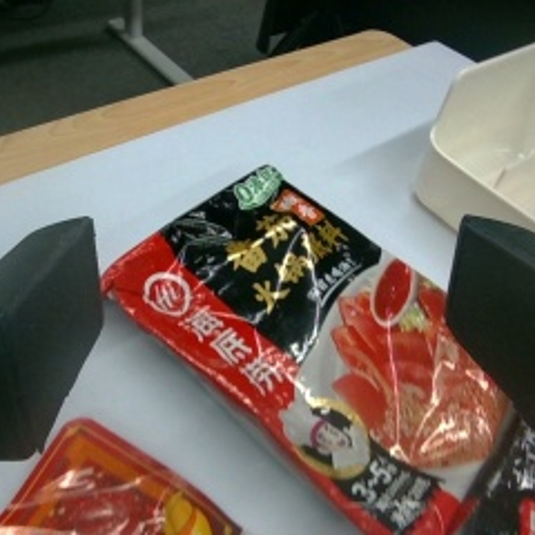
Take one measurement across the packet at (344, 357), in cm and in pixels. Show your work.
Physical size ≈ 19.3 cm
Endpoints: (186, 212), (473, 476)
Size in the image = sqrt((473 - 186)^2 + (476 - 212)^2) = 390 px
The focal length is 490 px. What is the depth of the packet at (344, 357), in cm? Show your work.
Distance from the camera = focal length * physical size / size in the image = 490 * 19.3 / 390 = 24.2 cm
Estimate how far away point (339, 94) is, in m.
0.450
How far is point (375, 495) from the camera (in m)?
0.192
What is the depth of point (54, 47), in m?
1.692
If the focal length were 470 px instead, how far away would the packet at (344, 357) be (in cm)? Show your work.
Distance from the camera = focal length * physical size / size in the image = 470 * 19.3 / 390 = 23.3 cm
